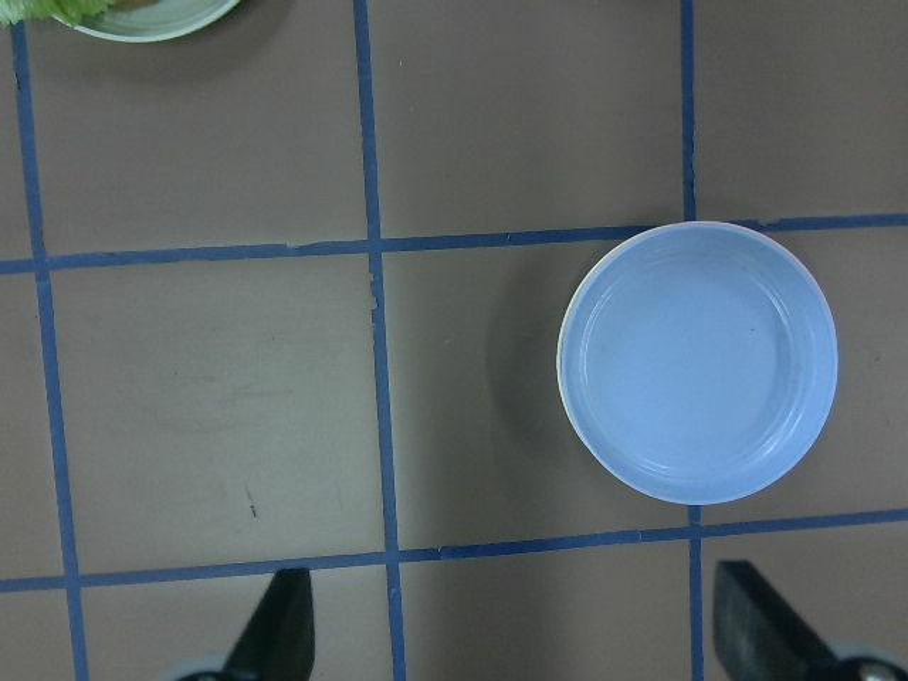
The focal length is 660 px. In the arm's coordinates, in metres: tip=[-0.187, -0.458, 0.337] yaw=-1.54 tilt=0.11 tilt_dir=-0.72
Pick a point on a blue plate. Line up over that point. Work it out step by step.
Blue plate: at (698, 355)
Spot straight below the gripper: (443, 403)
Offset right in the image ≈ 0.199 m
Offset up in the image ≈ 0.034 m
Image right, in the arm's axes = (cos(yaw), sin(yaw)) = (cos(-1.54), sin(-1.54)) = (0.031, -1.000)
Image up, in the arm's axes = (-sin(yaw), cos(yaw)) = (1.000, 0.031)
Move = offset right × image right + offset up × image up = 0.199 × (0.031, -1.000) + 0.034 × (1.000, 0.031) = (0.040, -0.198) m
Target = tip + move = (-0.187, -0.458) + (0.040, -0.198) = (-0.147, -0.656) m
Distance to move = √(0.040² + (-0.198)²) = 0.202 m
Already lined up (within 0.02 m)? 0.202 ≥ 0.02, so no
